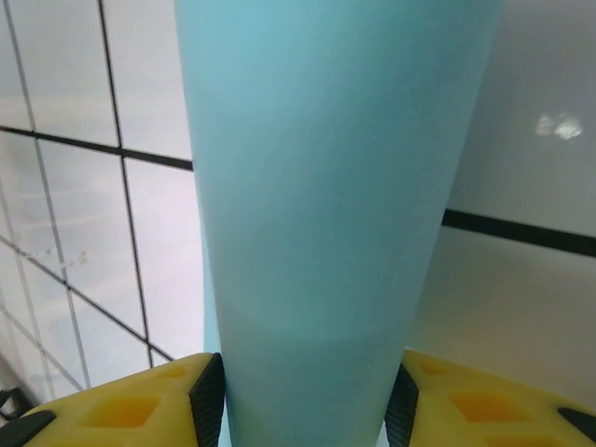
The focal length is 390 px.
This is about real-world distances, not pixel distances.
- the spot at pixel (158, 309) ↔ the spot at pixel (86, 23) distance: 12.9 centimeters.
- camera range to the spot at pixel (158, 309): 18.3 centimeters.
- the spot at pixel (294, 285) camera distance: 6.4 centimeters.
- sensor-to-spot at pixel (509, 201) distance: 7.7 centimeters.
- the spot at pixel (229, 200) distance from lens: 6.3 centimeters.
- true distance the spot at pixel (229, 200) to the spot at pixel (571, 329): 7.2 centimeters.
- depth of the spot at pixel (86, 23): 15.9 centimeters.
